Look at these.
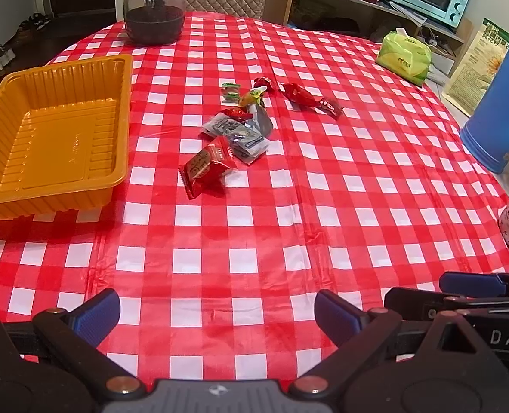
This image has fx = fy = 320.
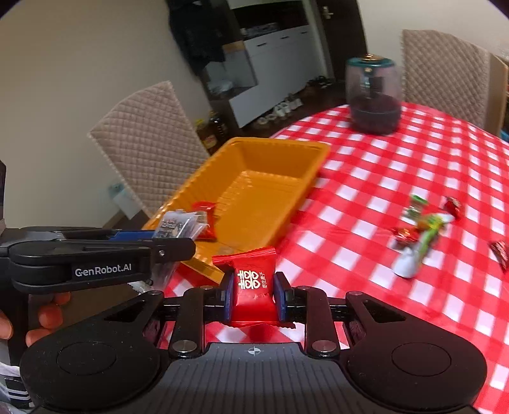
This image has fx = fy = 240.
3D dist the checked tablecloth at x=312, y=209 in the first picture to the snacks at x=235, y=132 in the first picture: 6 in.
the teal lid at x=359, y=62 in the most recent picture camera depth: 14 in.
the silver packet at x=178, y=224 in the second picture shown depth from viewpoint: 8 in.
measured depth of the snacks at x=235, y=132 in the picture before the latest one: 16 in.
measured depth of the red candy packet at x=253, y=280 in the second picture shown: 5 in.
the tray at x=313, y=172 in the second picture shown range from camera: 13 in.
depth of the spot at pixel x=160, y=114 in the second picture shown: 37 in.
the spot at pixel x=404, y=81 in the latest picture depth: 32 in.
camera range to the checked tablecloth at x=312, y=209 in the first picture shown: 15 in.
